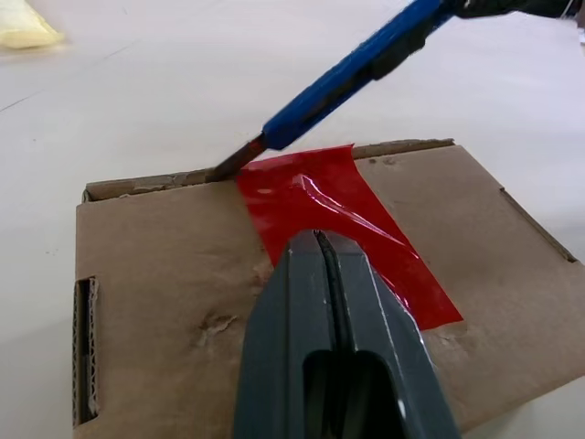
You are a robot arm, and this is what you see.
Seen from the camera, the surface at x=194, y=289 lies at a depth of 10.0 cm.
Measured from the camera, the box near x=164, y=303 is 9.6 cm away.
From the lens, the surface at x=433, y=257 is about 12.2 cm away.
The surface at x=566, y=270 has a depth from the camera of 12.6 cm.
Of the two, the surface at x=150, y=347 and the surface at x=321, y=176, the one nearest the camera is the surface at x=150, y=347.
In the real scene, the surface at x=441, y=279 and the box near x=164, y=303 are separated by 8.5 cm, point to point.
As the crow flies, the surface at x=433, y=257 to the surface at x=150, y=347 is 9.2 cm.
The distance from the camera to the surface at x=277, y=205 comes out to 12.3 cm.
